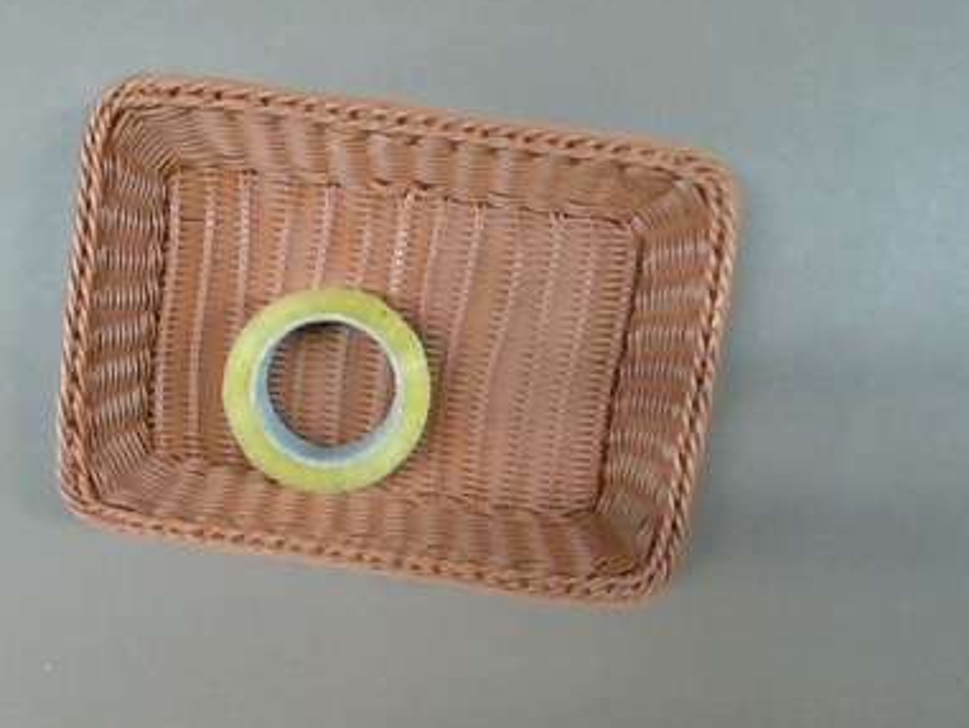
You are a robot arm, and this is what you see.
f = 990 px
> If you had to point to where the tape at [291, 459] is, would you point left or right of centre?
Left
> Would you advise leaving a bigger empty area for the tape at [291, 459] than for the basket at [558, 260] on a desk?
No
> Would the gripper need to open wider for the tape at [291, 459] than for the basket at [558, 260]?
No
